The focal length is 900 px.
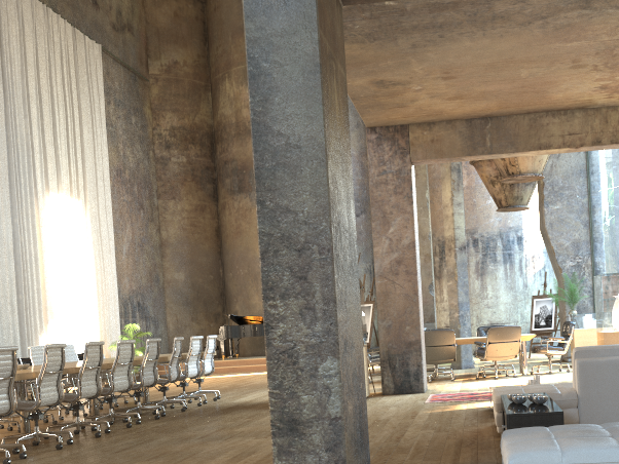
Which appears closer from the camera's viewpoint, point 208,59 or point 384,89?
point 384,89

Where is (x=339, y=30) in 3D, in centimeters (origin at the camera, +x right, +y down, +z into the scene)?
(22, -136, 643)

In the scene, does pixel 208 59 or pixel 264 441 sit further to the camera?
pixel 208 59

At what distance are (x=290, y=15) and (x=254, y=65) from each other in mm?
352

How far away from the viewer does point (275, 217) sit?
215 inches

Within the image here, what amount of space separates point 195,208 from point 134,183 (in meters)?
2.79

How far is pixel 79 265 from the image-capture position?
21.8m

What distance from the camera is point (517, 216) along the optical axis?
26169 millimetres

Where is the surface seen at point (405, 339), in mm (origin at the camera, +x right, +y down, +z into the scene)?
(1377, 1534, 12859)

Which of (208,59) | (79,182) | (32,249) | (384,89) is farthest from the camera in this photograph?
(208,59)

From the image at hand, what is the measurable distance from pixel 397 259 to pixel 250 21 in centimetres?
775

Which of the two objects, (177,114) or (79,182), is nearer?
(79,182)

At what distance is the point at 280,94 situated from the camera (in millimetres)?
5511

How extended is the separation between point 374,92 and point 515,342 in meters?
5.54

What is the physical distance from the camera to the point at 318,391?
530cm

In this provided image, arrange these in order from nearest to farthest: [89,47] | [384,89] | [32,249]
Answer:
[384,89] < [32,249] < [89,47]

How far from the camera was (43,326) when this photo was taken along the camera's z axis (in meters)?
19.6

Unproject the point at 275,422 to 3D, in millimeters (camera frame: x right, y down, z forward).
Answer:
(-210, 1135, 5329)

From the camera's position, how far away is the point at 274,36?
5554 millimetres

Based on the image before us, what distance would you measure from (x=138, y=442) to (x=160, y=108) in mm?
20785

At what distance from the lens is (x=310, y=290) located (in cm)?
537

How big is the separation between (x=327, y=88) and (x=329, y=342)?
154cm

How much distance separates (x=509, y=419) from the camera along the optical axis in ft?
18.8
